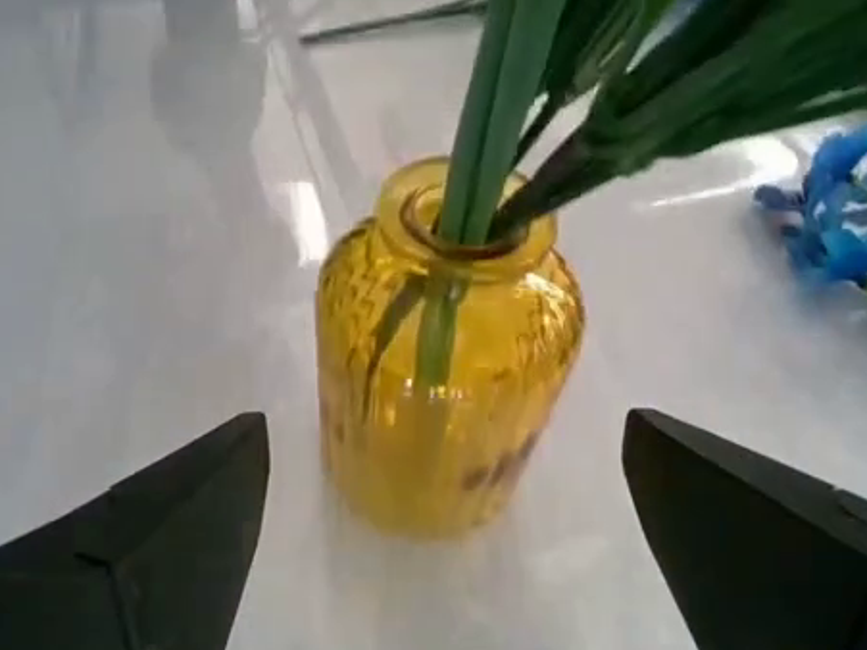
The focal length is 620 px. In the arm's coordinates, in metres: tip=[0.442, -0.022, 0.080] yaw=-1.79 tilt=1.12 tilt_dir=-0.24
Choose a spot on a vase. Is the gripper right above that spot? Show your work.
Vase: pixel (425, 443)
Going straight down, the gripper lands at: (405, 617)
Error right in the image ≈ 0.001 m
Error up in the image ≈ 0.018 m
Image right, in the arm's axes = (cos(yaw), sin(yaw)) = (cos(-1.79), sin(-1.79)) = (-0.217, -0.976)
Image up, in the arm's axes = (-sin(yaw), cos(yaw)) = (0.976, -0.217)
Move = error right * image right + error up * image up = 0.001 * (-0.217, -0.976) + 0.018 * (0.976, -0.217) = (0.017, -0.005) m
New position = tip + move = (0.442, -0.022) + (0.017, -0.005) = (0.459, -0.027) m
Length of the move = sqrt(0.017^2 + (-0.005)^2) = 0.018 m
Lined up (within 0.02 m)? 0.018 < 0.02, so yes
